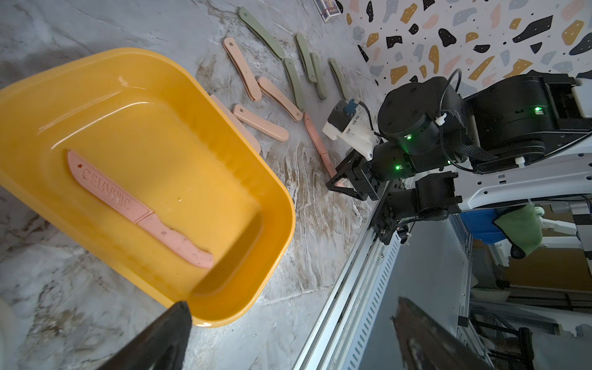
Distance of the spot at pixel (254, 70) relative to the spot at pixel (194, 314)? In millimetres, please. ~342 millimetres
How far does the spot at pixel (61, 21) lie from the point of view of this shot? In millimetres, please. ~214 millimetres
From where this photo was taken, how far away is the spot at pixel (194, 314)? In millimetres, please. ~187 millimetres
